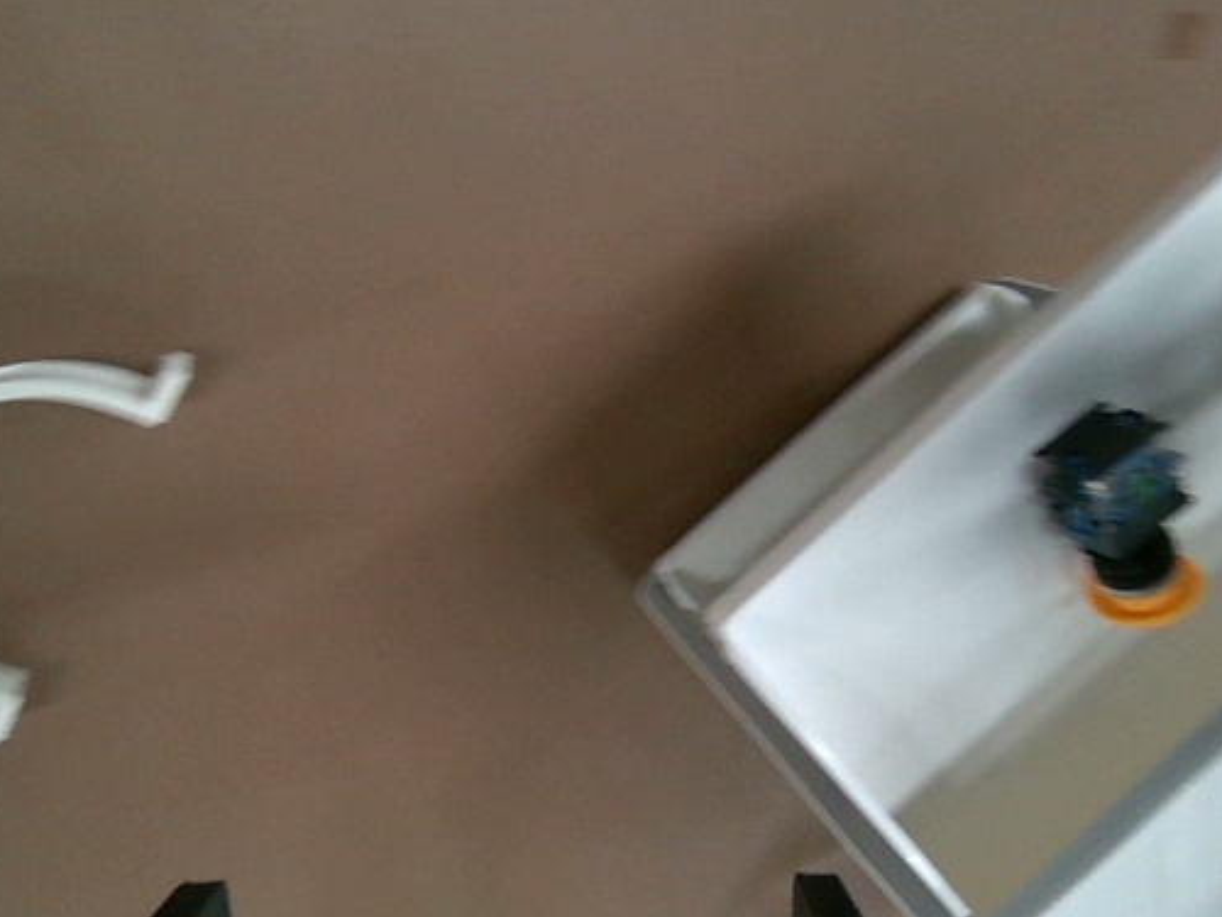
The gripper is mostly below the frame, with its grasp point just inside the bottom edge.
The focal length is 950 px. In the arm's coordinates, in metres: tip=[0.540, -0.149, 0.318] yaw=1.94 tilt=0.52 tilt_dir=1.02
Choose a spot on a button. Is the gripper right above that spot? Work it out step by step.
Button: at (1120, 509)
Spot straight below the gripper: (319, 365)
Error right in the image ≈ 0.260 m
Error up in the image ≈ -0.026 m
Image right, in the arm's axes = (cos(yaw), sin(yaw)) = (cos(1.94), sin(1.94)) = (-0.361, 0.933)
Image up, in the arm's axes = (-sin(yaw), cos(yaw)) = (-0.933, -0.361)
Move = error right * image right + error up * image up = 0.260 * (-0.361, 0.933) + (-0.026) * (-0.933, -0.361) = (-0.070, 0.252) m
Target = tip + move = (0.540, -0.149) + (-0.070, 0.252) = (0.470, 0.103) m
Length of the move = sqrt((-0.070)^2 + 0.252^2) = 0.262 m
Lined up (within 0.02 m)? 0.262 >= 0.02, so no
